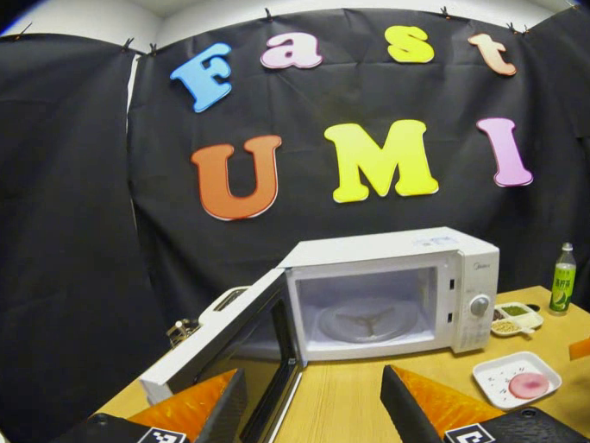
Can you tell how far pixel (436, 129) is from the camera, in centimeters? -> 75.6 centimeters
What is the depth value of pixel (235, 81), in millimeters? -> 846 millimeters
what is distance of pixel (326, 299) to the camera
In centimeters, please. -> 60.9 centimeters
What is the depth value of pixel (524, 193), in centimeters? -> 68.0 centimeters
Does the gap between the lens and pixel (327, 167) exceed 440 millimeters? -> yes
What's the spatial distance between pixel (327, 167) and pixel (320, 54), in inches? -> 19.5 inches
